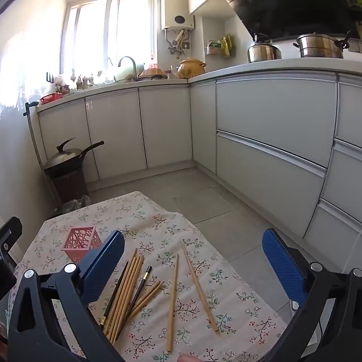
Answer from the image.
Input: Tell me whether the small cloth-covered table seen at 235,304 is closer to the camera than point 121,264. (yes/no)
Output: Yes.
Input: Let me check the distance from the small cloth-covered table seen at 235,304 to point 84,187.
Output: 111.3 cm.
Input: Along the viewing direction, how far away is point 203,67?
Output: 112.1 cm.
Input: i need the depth for point 103,62
Output: 136.1 cm.
Input: 20 cm: is point 142,223 farther than that from the camera? (yes/no)
Output: Yes.
Input: Under 70 cm from the camera, point 126,92? (yes/no)
Output: No.
